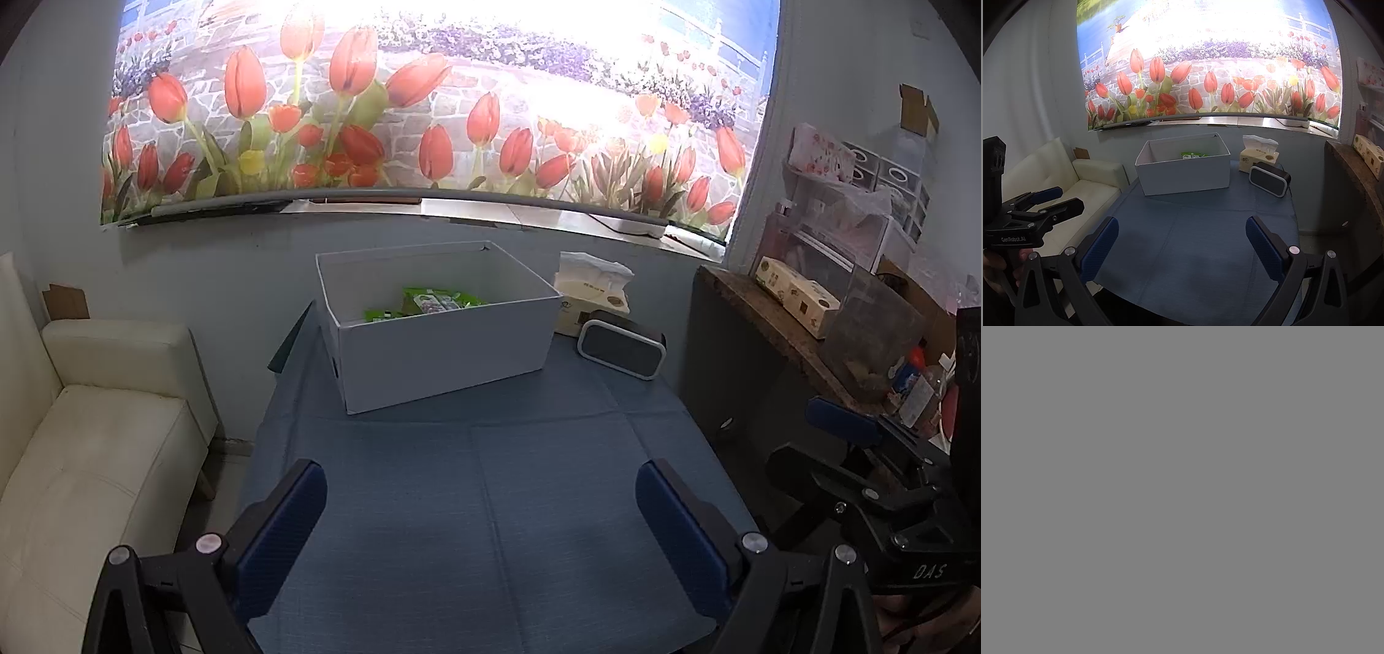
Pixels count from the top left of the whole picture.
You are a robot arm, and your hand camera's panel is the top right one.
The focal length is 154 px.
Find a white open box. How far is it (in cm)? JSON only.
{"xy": [1183, 173], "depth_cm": 45.8}
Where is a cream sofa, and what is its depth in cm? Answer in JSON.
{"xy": [1083, 183], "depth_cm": 114.4}
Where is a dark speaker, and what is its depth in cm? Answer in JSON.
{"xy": [1270, 179], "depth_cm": 41.2}
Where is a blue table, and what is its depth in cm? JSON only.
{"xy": [1196, 238], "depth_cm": 34.6}
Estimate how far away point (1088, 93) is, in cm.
76.1
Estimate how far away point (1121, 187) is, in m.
1.075
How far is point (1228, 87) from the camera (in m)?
0.551
